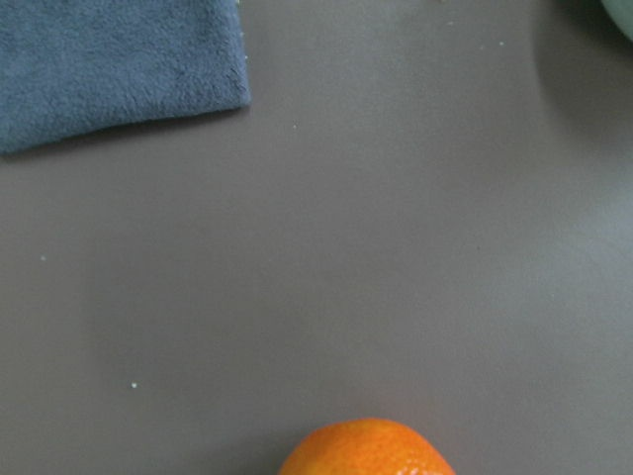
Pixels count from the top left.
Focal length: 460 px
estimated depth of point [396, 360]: 7.6 inches.
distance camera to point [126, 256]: 7.9 inches.
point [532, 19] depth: 8.4 inches.
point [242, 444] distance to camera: 7.4 inches.
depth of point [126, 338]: 7.7 inches.
